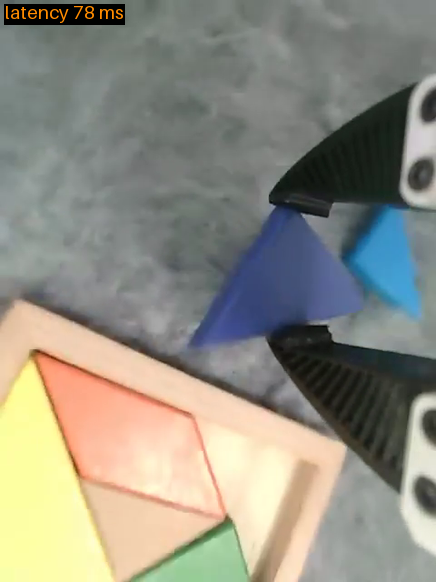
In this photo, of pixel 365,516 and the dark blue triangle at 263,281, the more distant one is pixel 365,516.
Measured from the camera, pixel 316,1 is 5.9 inches away.
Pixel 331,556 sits 6.2 inches from the camera.
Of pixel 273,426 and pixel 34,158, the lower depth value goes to pixel 34,158.
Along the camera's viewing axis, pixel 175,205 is 5.1 inches out.
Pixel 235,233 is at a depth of 5.5 inches.
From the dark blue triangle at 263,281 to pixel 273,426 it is 2.2 inches.
